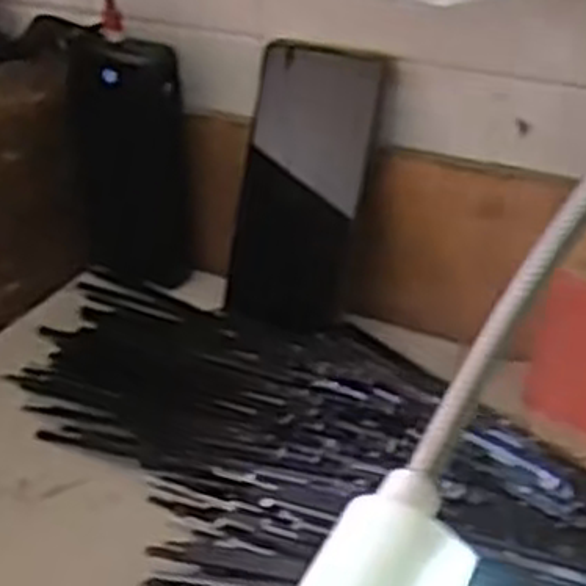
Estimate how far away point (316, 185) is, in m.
0.637
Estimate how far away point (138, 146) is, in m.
0.677
